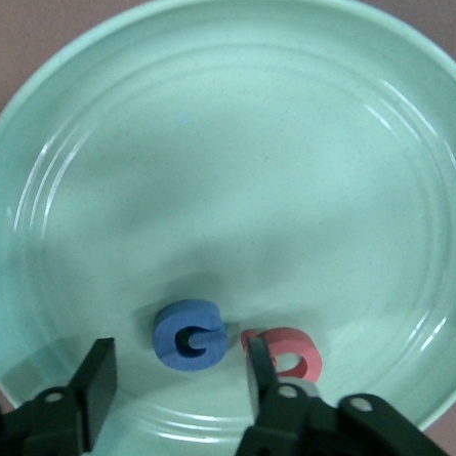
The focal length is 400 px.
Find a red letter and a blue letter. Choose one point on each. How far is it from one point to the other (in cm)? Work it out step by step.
Red letter: at (286, 356), depth ≈ 17.3 cm
Blue letter: at (195, 336), depth ≈ 16.4 cm
Gap across the image ≈ 4.1 cm
Depth gap = 17.3 - 16.4 = 0.9 cm
Straight-line distance = sqrt(gap across the image^2 + depth gap^2) = sqrt(4.1^2 + 0.9^2) = 4.2 cm
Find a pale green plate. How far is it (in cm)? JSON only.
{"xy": [245, 149], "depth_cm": 14.6}
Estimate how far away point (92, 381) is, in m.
0.127
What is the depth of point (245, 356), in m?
0.174
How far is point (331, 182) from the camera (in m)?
0.150
